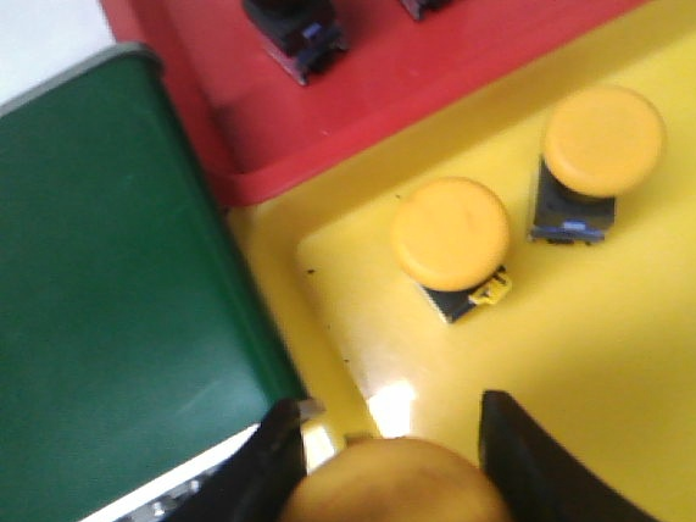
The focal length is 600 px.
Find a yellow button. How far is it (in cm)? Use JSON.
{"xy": [602, 146], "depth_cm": 19.0}
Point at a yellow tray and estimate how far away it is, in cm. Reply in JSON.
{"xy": [635, 340], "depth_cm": 24.5}
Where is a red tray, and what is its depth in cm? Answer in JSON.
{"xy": [266, 133], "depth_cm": 28.7}
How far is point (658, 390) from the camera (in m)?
0.240
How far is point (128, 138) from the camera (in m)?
0.221
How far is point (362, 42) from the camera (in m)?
0.294
